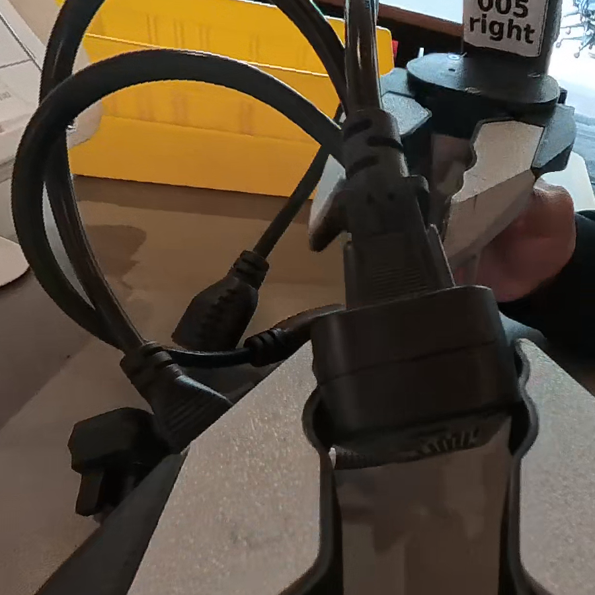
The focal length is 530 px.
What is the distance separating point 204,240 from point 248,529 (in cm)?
35.9

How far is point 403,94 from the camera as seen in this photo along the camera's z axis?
9.89 inches

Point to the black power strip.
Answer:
(406, 362)

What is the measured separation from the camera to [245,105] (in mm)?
447

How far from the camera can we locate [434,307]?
99mm

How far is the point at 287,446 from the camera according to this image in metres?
0.095

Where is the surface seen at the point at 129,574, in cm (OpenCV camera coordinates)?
(-2.2, 3.8, 7.3)

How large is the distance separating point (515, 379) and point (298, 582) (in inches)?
2.15

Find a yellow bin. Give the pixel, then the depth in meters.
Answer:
[201, 116], 0.452 meters

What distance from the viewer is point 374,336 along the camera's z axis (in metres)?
0.100

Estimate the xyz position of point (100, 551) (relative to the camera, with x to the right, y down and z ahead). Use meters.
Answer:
(-0.027, 0.036, 0.078)

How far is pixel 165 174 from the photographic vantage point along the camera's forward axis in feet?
1.591

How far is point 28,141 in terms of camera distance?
20.0cm

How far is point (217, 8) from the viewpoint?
1.950 ft
